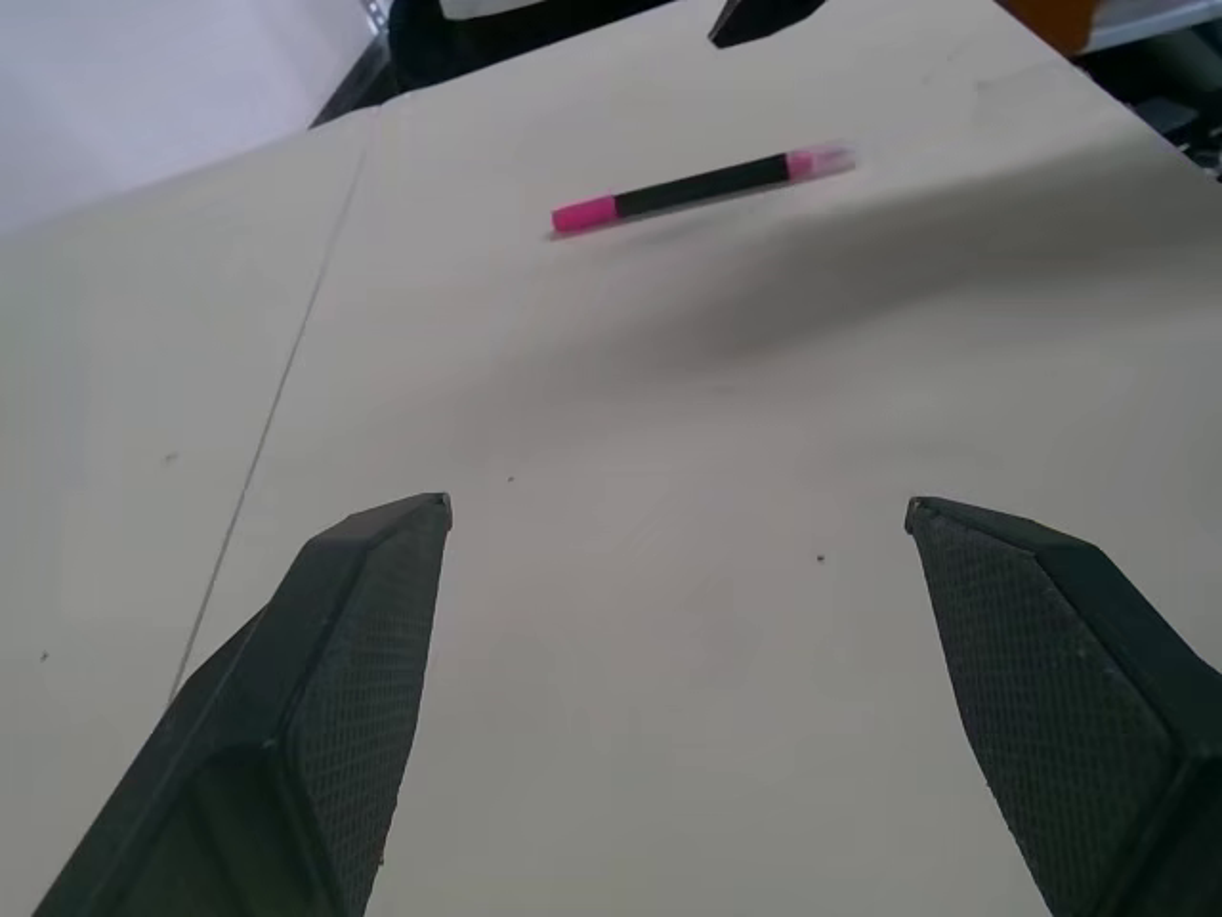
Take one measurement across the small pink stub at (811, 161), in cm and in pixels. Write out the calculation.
Actual size: about 3.0 cm
Edge pixels: (786, 166), (852, 155)
Apparent size = sqrt((852 - 786)^2 + (166 - 155)^2) = 67 px
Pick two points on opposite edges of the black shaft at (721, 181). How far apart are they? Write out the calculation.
Actual size: about 8.0 cm
Edge pixels: (615, 205), (784, 167)
Apparent size = sqrt((784 - 615)^2 + (205 - 167)^2) = 173 px
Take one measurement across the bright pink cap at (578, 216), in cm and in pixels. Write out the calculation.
Actual size: about 3.2 cm
Edge pixels: (552, 223), (614, 208)
Apparent size = sqrt((614 - 552)^2 + (223 - 208)^2) = 64 px
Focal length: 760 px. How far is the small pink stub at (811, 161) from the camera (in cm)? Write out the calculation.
Depth = focal length * actual size / apparent size = 760 * 3.0 / 67 = 34.0 cm
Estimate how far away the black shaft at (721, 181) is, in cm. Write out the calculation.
Depth = focal length * actual size / apparent size = 760 * 8.0 / 173 = 35.1 cm
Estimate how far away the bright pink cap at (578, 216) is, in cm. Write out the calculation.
Depth = focal length * actual size / apparent size = 760 * 3.2 / 64 = 38.0 cm
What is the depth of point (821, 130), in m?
0.367
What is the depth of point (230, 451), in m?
0.342
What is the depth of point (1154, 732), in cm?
5.9
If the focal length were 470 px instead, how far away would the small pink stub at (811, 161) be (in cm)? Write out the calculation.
Depth = focal length * actual size / apparent size = 470 * 3.0 / 67 = 21.0 cm
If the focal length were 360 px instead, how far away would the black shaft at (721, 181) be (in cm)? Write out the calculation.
Depth = focal length * actual size / apparent size = 360 * 8.0 / 173 = 16.6 cm
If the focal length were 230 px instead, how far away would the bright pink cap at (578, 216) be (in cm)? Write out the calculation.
Depth = focal length * actual size / apparent size = 230 * 3.2 / 64 = 11.5 cm
